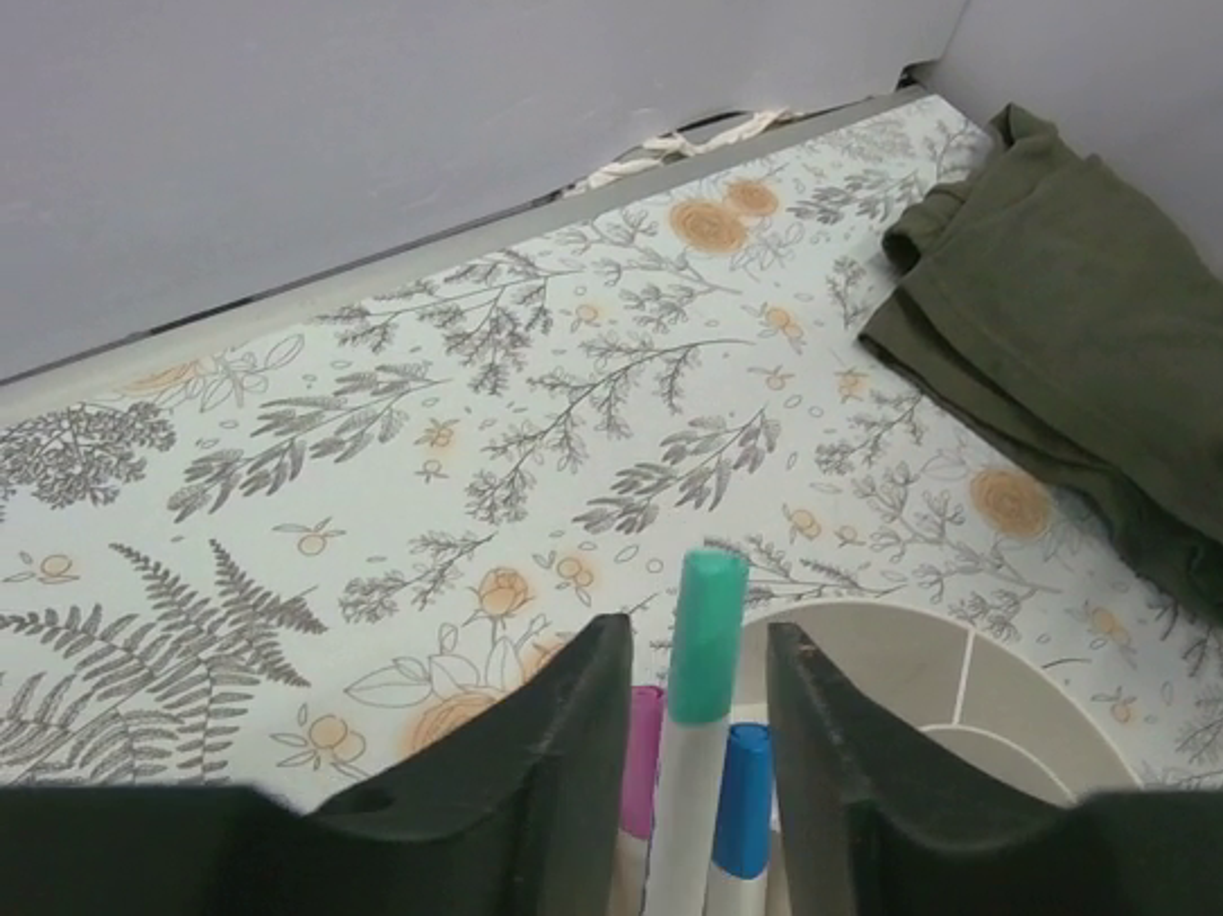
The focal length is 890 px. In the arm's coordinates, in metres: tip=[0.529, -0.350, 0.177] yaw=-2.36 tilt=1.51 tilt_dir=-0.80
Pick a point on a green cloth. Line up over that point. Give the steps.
Green cloth: pixel (1054, 310)
Going straight down, the gripper lands at: (696, 638)
Error right in the picture ≈ 0.210 m
Error up in the picture ≈ 0.273 m
Picture right, in the arm's axes = (cos(yaw), sin(yaw)) = (cos(-2.36), sin(-2.36)) = (-0.710, -0.704)
Picture up, in the arm's axes = (-sin(yaw), cos(yaw)) = (0.704, -0.710)
Move = error right × picture right + error up × picture up = 0.210 × (-0.710, -0.704) + 0.273 × (0.704, -0.710) = (0.043, -0.342) m
Target = tip + move = (0.529, -0.350) + (0.043, -0.342) = (0.572, -0.692) m
Distance to move = √(0.043² + (-0.342)²) = 0.345 m
Lined up already (within 0.02 m)? 0.345 ≥ 0.02, so no
